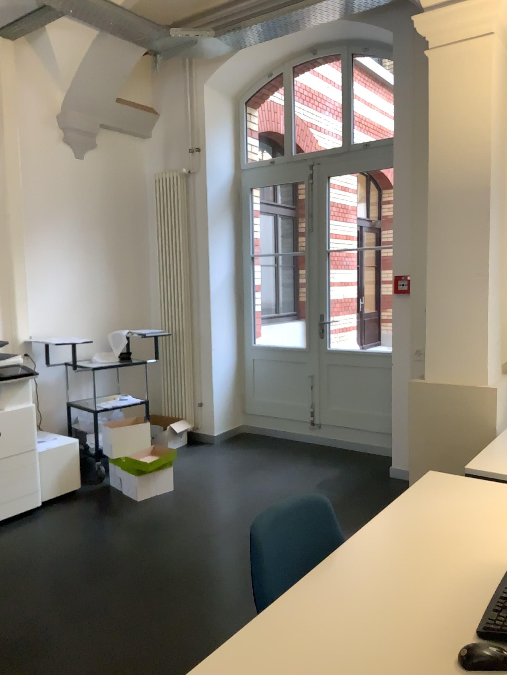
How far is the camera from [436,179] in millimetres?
3119

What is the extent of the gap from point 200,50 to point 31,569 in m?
3.96

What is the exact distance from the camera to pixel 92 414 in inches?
184

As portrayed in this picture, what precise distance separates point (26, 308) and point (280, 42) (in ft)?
9.59

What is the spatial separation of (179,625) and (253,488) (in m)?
1.75

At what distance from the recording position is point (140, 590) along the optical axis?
9.31 feet

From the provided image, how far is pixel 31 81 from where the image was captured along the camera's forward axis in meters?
4.72

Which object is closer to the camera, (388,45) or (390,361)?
(388,45)

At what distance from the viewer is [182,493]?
4180mm

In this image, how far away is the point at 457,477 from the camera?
2320 mm

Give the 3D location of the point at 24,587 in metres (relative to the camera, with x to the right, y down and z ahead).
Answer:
(-1.17, 1.32, 2.89)

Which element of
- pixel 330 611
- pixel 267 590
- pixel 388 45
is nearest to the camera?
pixel 330 611

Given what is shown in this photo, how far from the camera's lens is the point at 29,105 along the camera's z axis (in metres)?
4.66

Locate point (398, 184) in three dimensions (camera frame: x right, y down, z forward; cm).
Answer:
(95, -94, 366)

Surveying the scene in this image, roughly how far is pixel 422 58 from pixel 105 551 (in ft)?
10.8

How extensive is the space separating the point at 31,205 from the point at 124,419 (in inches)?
78.0

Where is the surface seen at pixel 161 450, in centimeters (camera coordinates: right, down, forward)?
(-70, 93, 434)

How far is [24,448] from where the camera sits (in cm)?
381

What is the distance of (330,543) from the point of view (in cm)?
182

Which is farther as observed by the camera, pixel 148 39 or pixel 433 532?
pixel 148 39

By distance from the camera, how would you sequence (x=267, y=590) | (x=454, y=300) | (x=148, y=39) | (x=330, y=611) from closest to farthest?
1. (x=330, y=611)
2. (x=267, y=590)
3. (x=454, y=300)
4. (x=148, y=39)

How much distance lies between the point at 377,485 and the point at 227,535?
1.34 meters

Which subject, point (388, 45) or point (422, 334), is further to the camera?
point (388, 45)
